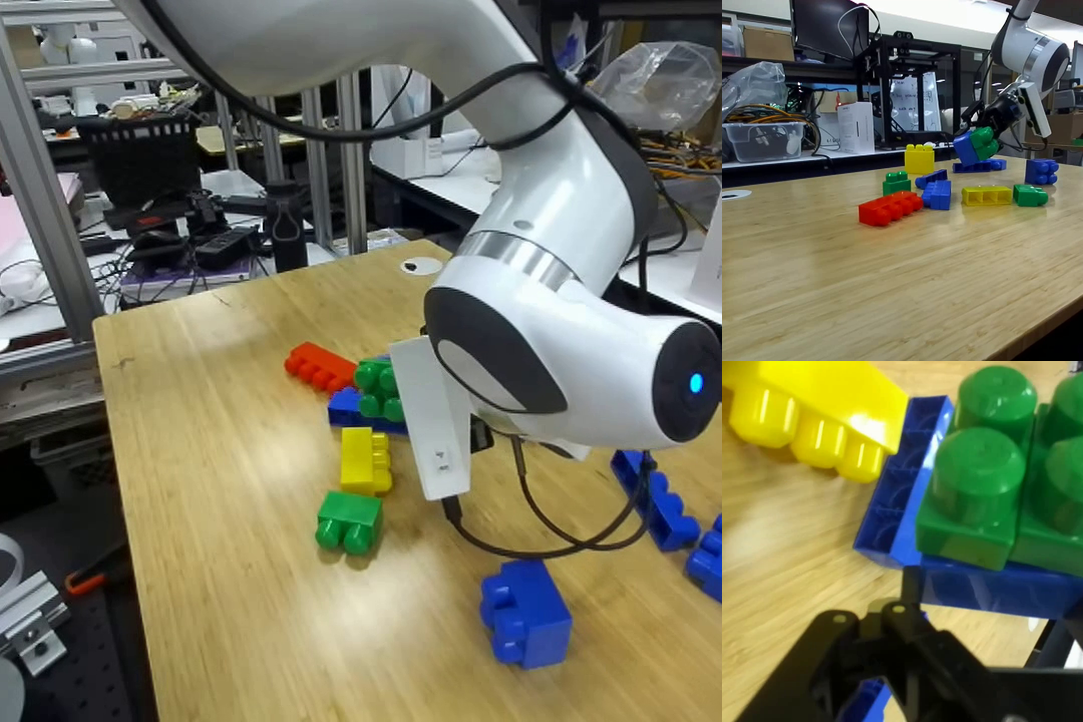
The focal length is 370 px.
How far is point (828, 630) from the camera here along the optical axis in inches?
4.28

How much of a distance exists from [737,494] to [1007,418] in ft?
0.415

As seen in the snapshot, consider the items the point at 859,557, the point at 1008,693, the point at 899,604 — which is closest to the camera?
the point at 1008,693

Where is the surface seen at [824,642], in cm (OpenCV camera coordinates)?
(-2.1, 2.8, 10.3)

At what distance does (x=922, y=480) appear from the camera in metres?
0.226

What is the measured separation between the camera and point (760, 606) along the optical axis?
192 millimetres

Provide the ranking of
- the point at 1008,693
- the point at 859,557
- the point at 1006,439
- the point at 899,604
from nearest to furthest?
the point at 1008,693, the point at 1006,439, the point at 899,604, the point at 859,557

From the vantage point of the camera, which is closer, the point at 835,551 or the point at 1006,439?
the point at 1006,439

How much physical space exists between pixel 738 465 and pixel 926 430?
114 mm

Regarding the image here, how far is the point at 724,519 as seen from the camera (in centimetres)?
17.2

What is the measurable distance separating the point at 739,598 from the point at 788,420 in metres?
0.088

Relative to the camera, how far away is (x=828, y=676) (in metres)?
0.093

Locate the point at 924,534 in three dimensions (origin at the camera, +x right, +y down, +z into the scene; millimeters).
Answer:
(7, -2, 115)

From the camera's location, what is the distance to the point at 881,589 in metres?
0.272

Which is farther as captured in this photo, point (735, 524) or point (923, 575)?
point (735, 524)

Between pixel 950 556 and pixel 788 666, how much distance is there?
0.192ft

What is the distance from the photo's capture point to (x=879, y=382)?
186 mm

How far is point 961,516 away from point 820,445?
0.291ft

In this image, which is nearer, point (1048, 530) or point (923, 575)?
point (1048, 530)

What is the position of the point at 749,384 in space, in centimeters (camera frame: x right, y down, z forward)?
(-5.6, -5.8, 14.0)

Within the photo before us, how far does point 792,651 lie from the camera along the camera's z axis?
101 mm

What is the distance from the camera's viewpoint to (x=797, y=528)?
8.05 inches

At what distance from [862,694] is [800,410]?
0.168 m
